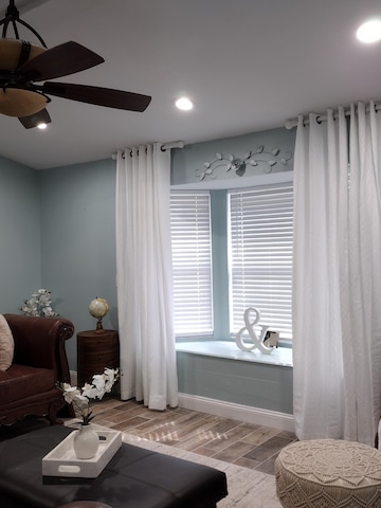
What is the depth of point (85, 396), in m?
2.314
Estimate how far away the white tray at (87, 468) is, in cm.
216.8
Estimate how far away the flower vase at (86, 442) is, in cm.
221.3
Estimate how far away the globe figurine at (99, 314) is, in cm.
484.8
